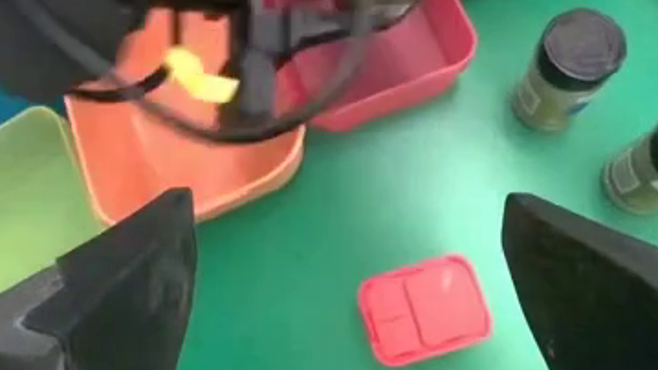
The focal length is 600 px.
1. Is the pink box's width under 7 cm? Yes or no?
Yes
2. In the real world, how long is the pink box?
6.7 cm
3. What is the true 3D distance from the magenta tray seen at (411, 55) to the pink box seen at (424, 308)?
20.1 cm
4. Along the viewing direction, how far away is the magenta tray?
45.5 cm
